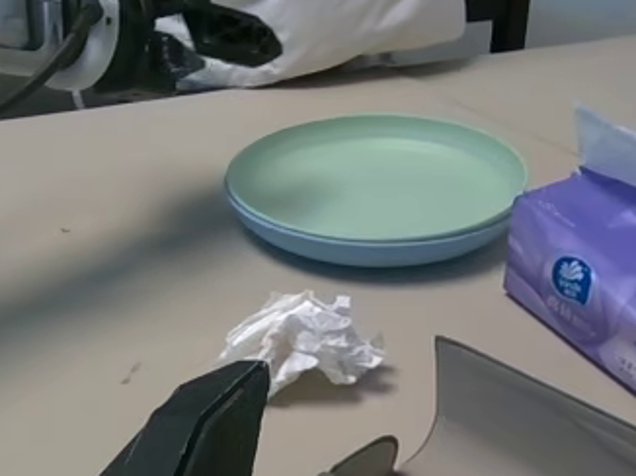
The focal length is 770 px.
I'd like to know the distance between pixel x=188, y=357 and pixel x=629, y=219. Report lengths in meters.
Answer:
Straight line: 0.216 m.
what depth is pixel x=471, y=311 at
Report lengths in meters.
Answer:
Close to 0.390 m.
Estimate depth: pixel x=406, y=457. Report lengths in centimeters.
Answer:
The depth is 29.4 cm.
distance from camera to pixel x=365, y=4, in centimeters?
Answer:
Close to 79.1 cm.
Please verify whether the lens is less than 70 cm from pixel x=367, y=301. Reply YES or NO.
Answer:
YES
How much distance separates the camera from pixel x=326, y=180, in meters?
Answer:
Close to 0.523 m.
